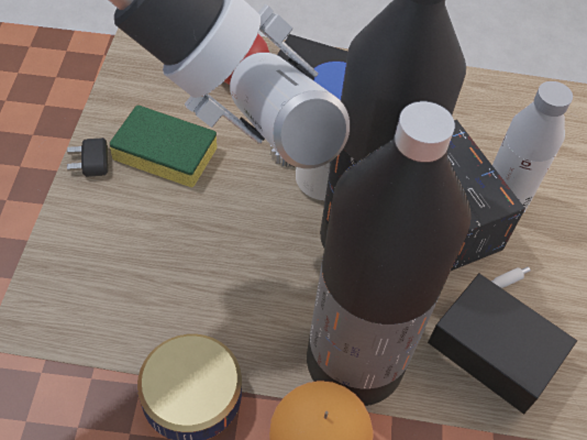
Q1. Depth reading at the can at (190,387)? Tell me briefly.
A1. About 59.9 centimeters.

Q2. Depth to pixel (175,433), please. Tell me briefly.
A2. Roughly 58.8 centimeters.

Q3. How far is pixel (175,433) from the can at (190,387)? Tell me briefly.
A3. About 3.8 centimeters, straight-line.

Q4. The charger at (90,157) closer than 50 centimeters to the lens? Return a boolean.
A4. False

Q5. how far away is pixel (23,430) from the camera in this shot
Tell me briefly.
A5. Around 60.7 centimeters.

Q6. Find the distance between the bottle at (533,141) and the camera. Tell me briefly.
A6. Looks like 66.5 centimeters.

